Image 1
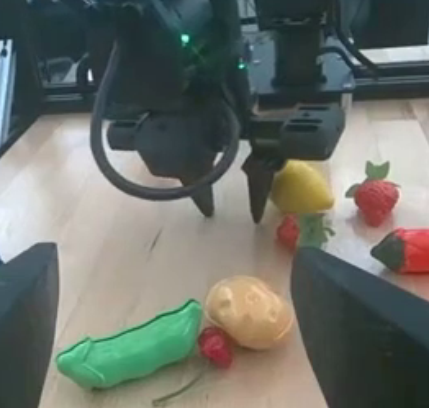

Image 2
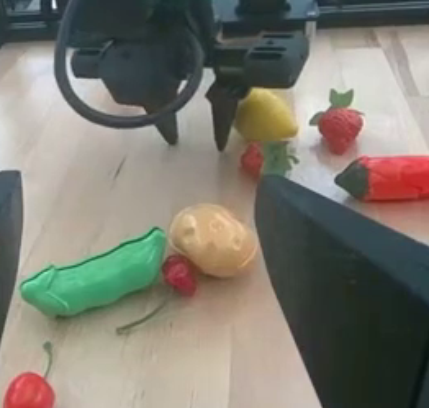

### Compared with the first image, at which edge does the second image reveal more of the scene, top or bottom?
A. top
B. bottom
B. bottom

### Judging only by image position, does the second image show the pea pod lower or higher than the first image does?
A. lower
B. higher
B. higher

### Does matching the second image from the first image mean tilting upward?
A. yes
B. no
B. no

